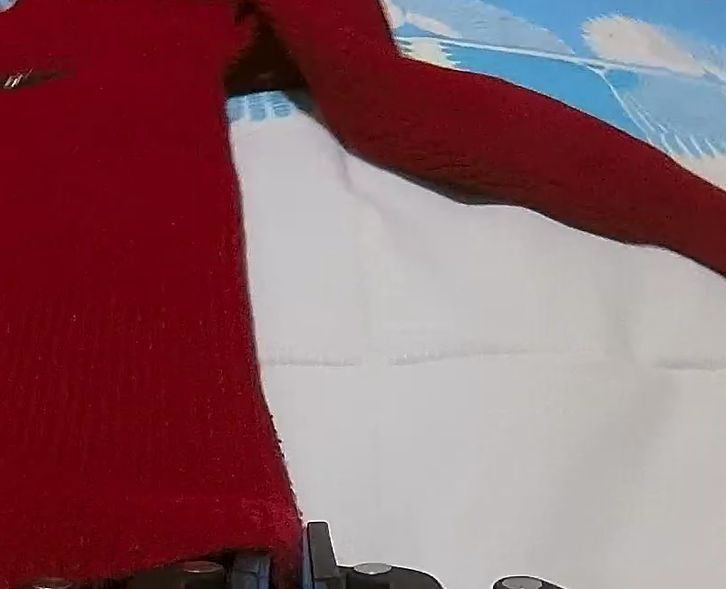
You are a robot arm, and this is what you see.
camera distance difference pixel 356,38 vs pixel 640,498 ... 16 centimeters.
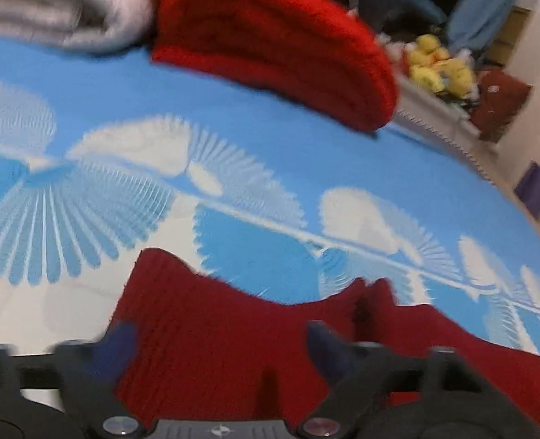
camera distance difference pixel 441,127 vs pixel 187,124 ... 88 centimeters.
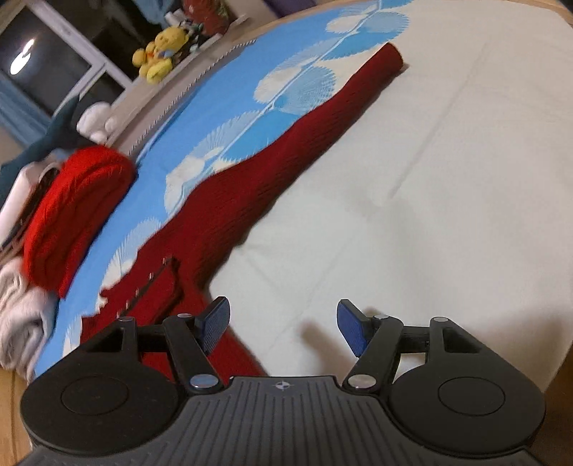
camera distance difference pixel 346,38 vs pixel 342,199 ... 22 centimeters.
